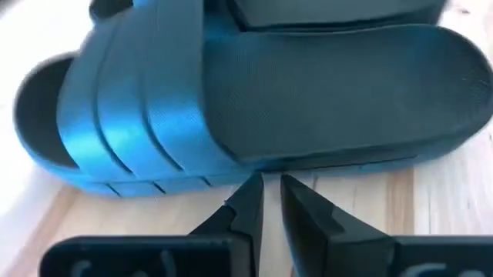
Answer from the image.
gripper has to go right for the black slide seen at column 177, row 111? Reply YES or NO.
NO
